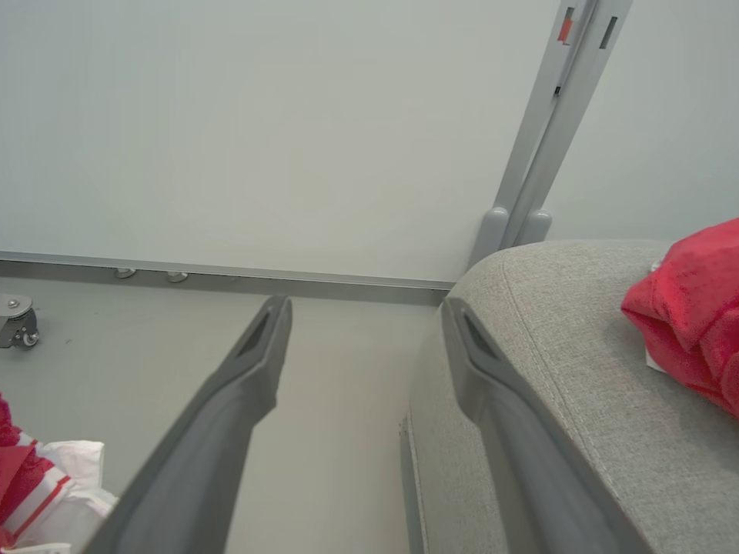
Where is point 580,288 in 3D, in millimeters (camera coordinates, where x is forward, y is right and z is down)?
(281, 155, 9)

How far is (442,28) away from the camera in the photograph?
44.6cm

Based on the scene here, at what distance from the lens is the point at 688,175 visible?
57.1cm

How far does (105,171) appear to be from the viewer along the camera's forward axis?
0.537m

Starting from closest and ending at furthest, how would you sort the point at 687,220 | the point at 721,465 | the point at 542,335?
the point at 721,465 < the point at 542,335 < the point at 687,220

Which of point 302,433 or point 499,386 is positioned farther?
point 302,433

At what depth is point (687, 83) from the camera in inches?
19.28

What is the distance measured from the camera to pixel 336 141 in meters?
0.525

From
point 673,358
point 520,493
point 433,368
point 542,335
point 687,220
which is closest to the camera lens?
point 520,493

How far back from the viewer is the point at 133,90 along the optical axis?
46.9 cm

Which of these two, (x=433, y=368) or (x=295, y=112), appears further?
(x=295, y=112)

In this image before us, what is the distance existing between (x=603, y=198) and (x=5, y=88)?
870 millimetres

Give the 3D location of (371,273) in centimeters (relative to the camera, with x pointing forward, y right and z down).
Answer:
(67.5, 0.4, -0.6)

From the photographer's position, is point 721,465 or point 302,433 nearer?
point 721,465

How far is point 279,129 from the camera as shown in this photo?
51.2 centimetres

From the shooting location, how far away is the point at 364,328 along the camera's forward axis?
0.685 metres

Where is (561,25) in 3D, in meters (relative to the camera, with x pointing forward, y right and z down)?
(0.451, 0.232, -0.304)

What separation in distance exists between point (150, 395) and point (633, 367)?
583 mm

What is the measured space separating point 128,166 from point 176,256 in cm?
16.8

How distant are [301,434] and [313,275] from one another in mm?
271

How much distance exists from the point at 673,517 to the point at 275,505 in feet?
1.360

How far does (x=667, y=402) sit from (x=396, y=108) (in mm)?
435

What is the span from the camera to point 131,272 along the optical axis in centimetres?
71.8
